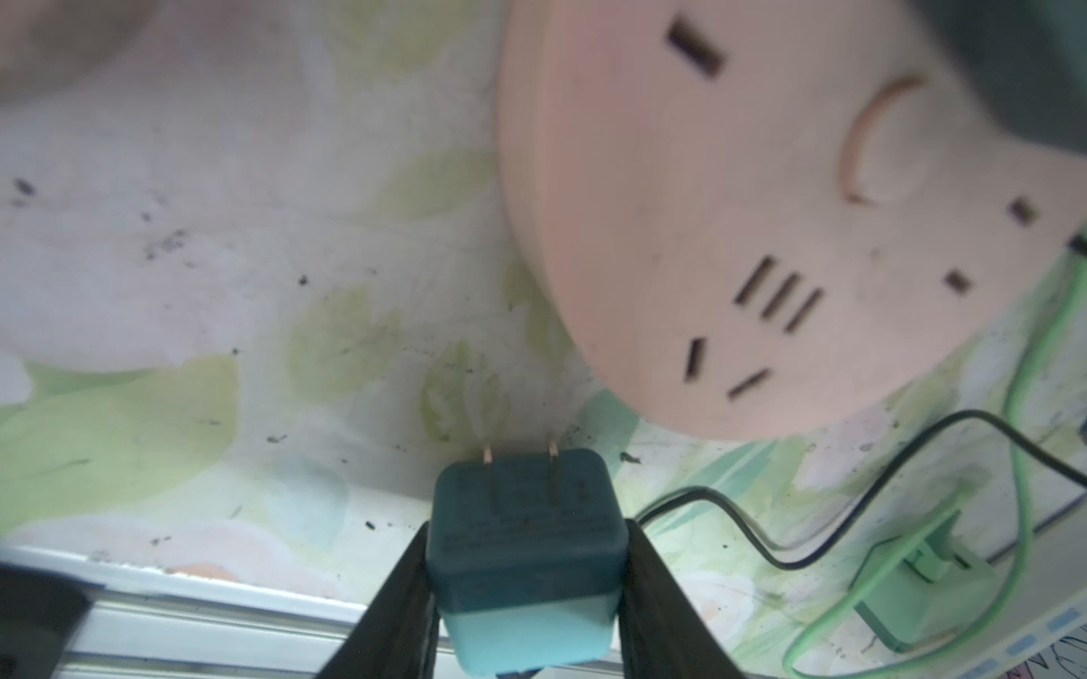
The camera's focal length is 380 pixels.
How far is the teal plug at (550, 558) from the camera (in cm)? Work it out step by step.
Actual size ≈ 3.9 cm
Edge pixels: (429, 575), (627, 548)
Size in pixels = √((627 − 429)² + (575 − 548)²) = 200 px
Depth = focal length × actual size / size in pixels = 380 × 3.9 / 200 = 7.4 cm
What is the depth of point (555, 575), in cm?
7.4
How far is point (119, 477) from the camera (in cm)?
8.2
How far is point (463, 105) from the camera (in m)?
0.064
